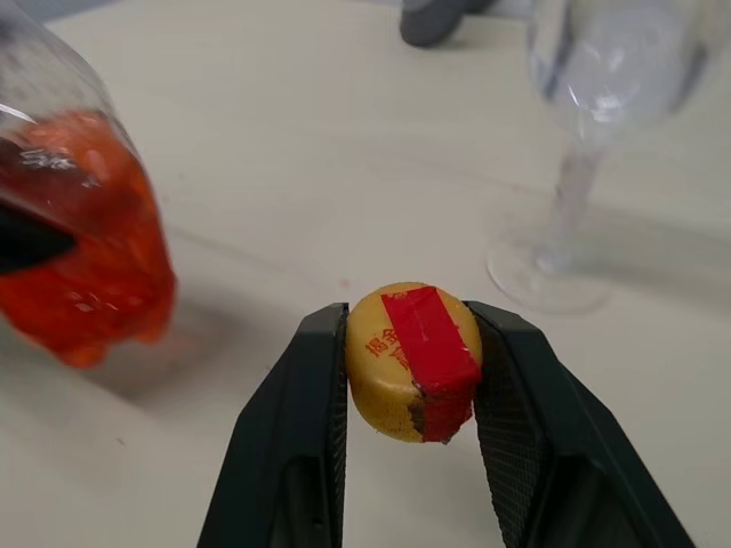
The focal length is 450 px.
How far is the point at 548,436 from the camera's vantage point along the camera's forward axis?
6.0 centimetres

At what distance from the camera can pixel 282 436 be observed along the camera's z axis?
62 millimetres

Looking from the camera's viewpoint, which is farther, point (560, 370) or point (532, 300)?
point (532, 300)

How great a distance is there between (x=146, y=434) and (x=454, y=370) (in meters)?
0.167

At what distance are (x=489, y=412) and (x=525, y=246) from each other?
207mm

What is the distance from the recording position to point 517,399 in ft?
0.217

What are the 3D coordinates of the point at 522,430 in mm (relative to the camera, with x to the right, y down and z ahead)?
(24, 23, 65)

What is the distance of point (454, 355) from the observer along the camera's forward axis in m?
0.078

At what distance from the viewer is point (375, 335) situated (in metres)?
0.083

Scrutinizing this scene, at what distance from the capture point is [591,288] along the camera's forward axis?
243 mm

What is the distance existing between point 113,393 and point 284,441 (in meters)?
0.180

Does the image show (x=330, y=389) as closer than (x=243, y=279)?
Yes

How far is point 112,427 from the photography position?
0.195 m

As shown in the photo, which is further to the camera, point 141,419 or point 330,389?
point 141,419

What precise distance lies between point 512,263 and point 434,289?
7.15 inches

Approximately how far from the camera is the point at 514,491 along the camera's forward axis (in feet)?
0.225

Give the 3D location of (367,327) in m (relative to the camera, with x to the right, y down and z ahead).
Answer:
(0.001, 0.010, 0.085)

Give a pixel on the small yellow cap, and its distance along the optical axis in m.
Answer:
(407, 377), 0.076 m
